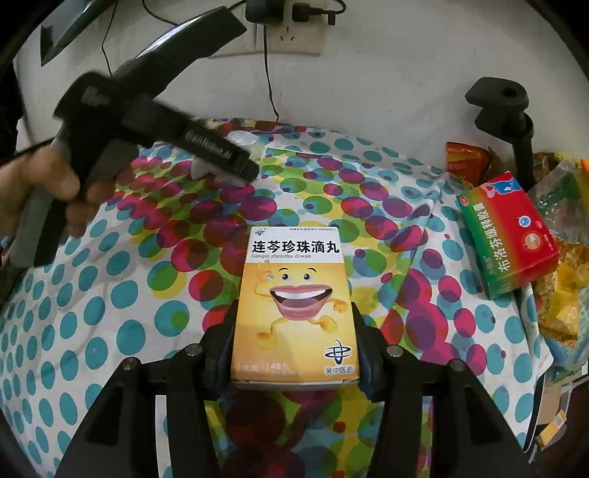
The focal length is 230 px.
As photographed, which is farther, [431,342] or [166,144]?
[166,144]

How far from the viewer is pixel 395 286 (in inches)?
4.78

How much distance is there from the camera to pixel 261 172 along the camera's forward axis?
0.702 ft

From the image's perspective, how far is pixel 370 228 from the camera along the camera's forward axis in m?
0.17

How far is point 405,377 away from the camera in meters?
0.06

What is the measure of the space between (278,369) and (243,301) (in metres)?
0.03

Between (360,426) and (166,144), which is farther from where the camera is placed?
(166,144)

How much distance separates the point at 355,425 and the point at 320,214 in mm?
150

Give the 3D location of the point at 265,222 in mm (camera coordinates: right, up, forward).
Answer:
(-21, 21, 172)

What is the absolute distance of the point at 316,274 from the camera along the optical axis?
0.11 m

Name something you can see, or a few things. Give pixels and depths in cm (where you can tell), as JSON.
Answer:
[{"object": "black stand", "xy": [515, 121]}, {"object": "yellow medicine box", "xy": [295, 305], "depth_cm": 9.6}]

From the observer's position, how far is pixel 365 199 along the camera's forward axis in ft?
0.64

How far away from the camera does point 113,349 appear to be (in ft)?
0.33

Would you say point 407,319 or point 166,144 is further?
point 166,144

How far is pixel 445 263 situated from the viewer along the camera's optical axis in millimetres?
152

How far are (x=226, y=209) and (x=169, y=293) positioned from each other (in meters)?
0.08

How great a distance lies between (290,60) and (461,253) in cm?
29.0

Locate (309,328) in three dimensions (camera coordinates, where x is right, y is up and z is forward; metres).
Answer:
(0.006, -0.032, 0.089)
